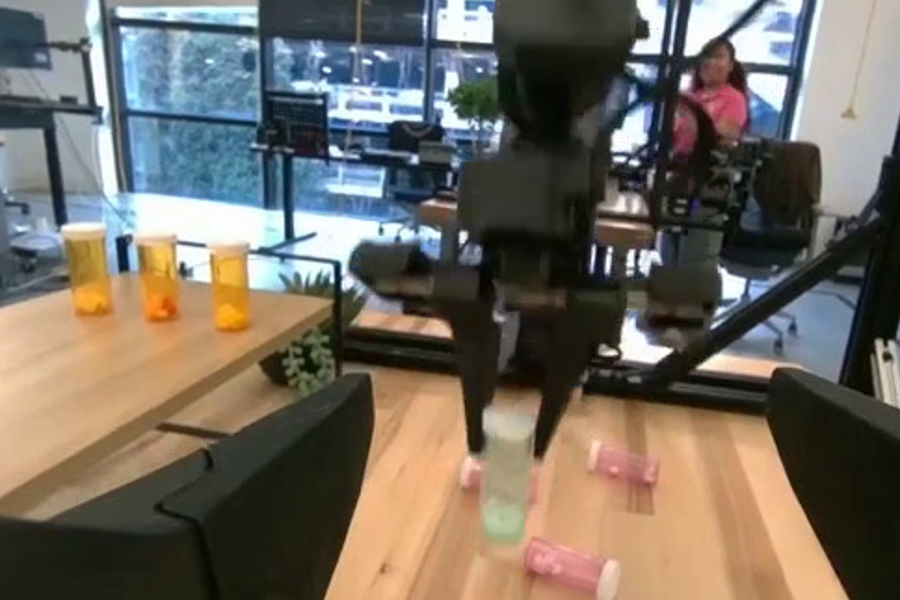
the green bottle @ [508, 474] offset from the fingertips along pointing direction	13.8cm.
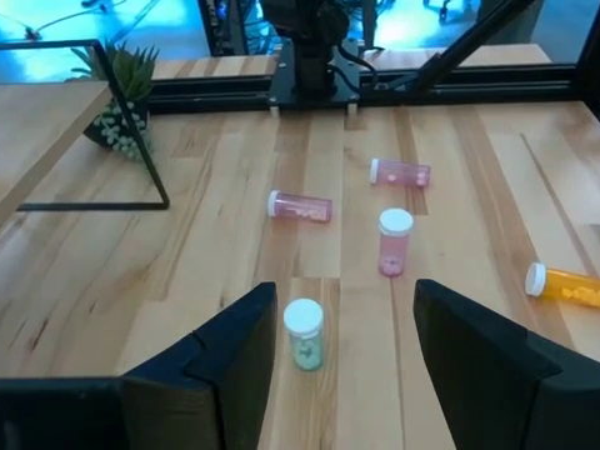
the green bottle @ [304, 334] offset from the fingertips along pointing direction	12.7cm.
